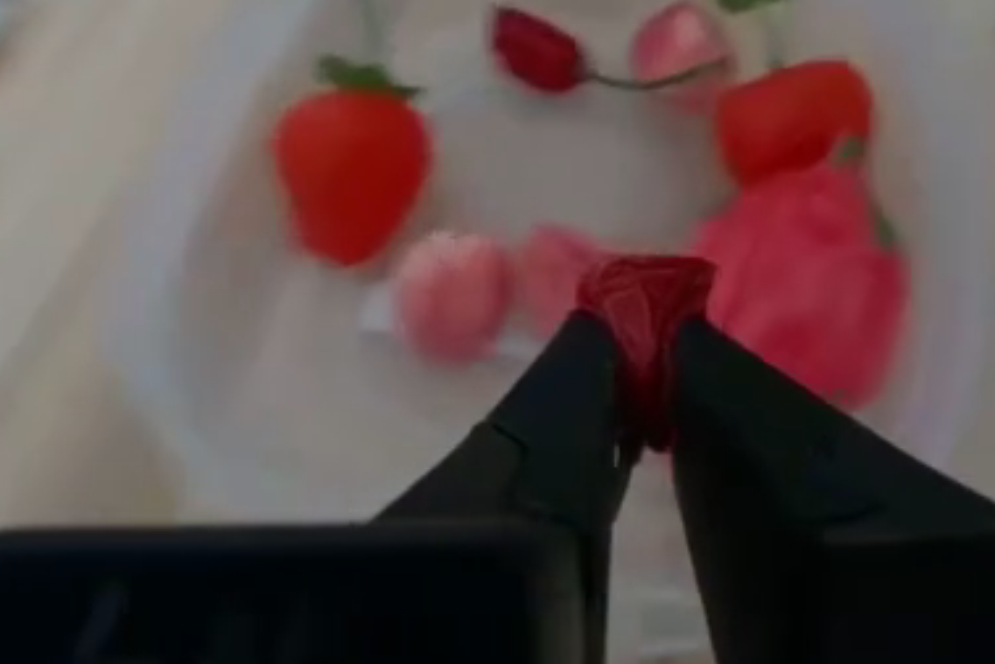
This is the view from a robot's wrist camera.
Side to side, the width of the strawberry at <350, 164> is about 37 mm.
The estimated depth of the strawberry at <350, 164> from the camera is 197 mm.
